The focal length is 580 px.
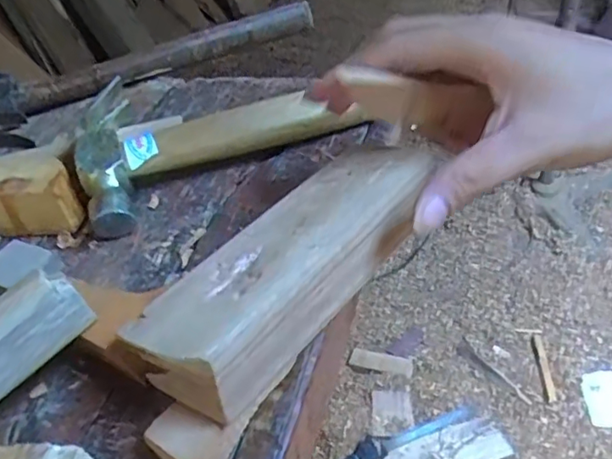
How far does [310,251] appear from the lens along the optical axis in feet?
0.838

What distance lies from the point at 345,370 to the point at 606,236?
86.5cm

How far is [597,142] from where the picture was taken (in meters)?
0.266

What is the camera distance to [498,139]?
0.266 metres

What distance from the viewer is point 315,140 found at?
41.1cm

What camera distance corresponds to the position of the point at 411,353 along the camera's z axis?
4.464 ft

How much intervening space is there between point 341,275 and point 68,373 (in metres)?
0.145

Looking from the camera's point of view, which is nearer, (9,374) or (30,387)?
(9,374)

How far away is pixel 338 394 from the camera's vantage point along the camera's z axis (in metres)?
1.272

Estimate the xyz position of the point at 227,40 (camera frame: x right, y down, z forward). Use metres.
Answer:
(-0.077, -0.185, 0.571)

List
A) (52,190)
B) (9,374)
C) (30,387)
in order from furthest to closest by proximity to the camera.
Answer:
(52,190), (30,387), (9,374)

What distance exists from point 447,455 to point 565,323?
46.7 cm

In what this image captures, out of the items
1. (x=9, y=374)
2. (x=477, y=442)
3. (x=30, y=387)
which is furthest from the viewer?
(x=477, y=442)

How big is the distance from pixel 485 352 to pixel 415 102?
1.176 meters

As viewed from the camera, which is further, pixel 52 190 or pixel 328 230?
pixel 52 190

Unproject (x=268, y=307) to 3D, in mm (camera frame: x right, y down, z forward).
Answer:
(-15, 32, 235)

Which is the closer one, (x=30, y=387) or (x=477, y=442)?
(x=30, y=387)

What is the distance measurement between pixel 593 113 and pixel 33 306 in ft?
0.867

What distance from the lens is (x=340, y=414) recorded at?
122.4 cm

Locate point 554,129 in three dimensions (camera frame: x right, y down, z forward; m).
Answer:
(0.113, -0.045, 0.264)

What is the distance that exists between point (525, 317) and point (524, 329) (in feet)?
0.137

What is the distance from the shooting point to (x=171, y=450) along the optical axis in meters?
0.228

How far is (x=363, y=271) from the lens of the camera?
0.895 ft
